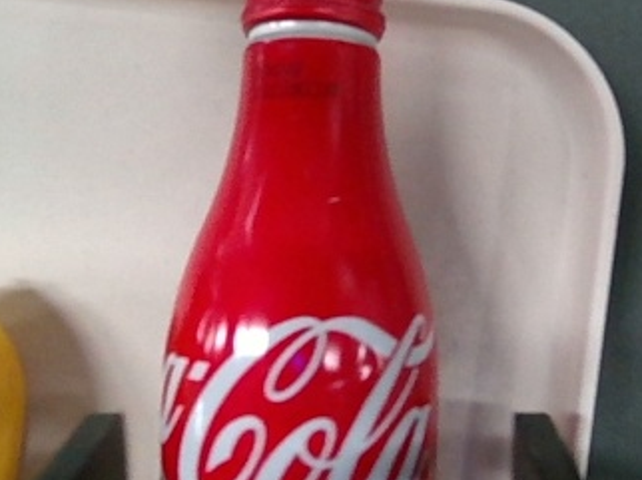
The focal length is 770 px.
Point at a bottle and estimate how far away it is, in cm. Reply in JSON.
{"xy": [302, 357], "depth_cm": 12.5}
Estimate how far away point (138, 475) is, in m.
0.180
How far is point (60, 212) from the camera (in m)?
0.191
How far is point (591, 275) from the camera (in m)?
0.170
